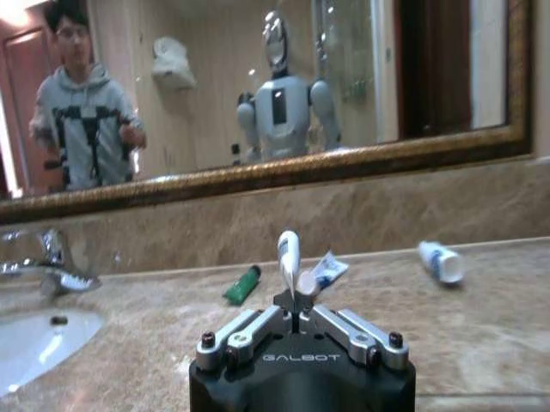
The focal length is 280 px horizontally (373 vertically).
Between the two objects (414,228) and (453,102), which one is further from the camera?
(453,102)

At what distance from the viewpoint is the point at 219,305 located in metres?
0.50

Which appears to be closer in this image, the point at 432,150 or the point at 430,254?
the point at 430,254

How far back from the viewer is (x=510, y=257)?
1.668 feet

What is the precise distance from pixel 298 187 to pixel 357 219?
0.460ft

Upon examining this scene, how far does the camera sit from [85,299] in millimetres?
613

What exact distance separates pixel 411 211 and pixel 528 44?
1.041 feet

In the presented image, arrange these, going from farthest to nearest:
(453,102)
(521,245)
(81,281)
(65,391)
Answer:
(453,102)
(81,281)
(521,245)
(65,391)

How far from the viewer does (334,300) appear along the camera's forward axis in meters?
0.46

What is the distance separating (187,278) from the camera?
0.64 metres

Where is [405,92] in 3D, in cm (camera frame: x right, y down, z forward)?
(75.5, -53.0, 164.4)

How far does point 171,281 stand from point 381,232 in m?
0.48

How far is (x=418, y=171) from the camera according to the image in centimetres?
59.6

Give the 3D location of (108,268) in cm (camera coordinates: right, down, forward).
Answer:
(-44.1, 11.1, 72.9)

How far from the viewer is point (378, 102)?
2.07m

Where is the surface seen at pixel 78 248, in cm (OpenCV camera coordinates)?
(-52.6, 7.3, 73.8)

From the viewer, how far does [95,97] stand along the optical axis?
5.152 ft

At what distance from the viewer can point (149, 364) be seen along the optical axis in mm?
367

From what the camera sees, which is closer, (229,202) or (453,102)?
(229,202)

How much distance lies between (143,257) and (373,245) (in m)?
0.56

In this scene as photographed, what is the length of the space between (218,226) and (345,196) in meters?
0.30

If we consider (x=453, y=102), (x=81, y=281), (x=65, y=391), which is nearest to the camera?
(x=65, y=391)

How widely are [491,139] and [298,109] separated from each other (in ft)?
2.83
